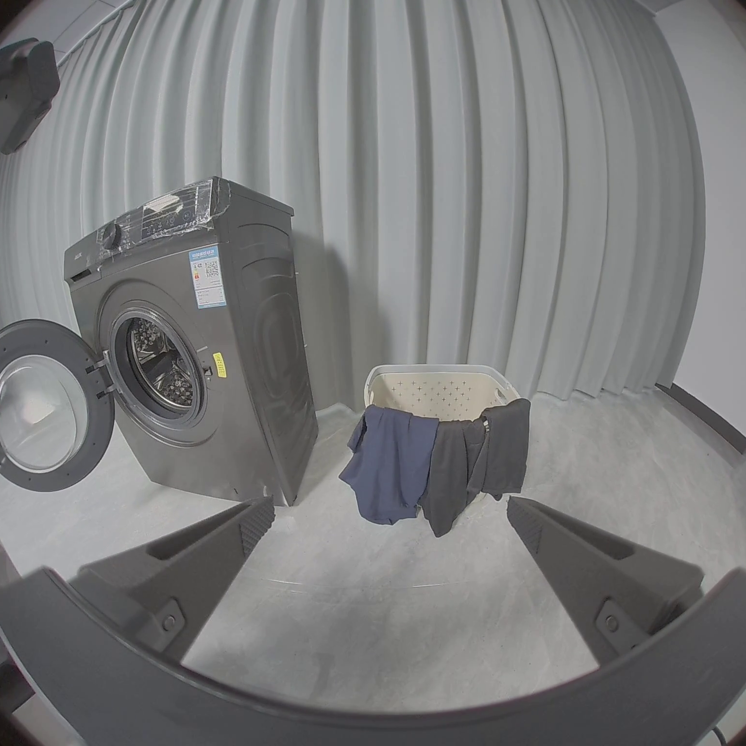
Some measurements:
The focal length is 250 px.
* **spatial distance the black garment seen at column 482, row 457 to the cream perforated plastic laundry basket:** 11 inches
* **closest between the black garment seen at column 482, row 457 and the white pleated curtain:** the black garment
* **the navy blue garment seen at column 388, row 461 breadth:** 7 inches
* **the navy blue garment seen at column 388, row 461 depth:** 22 inches
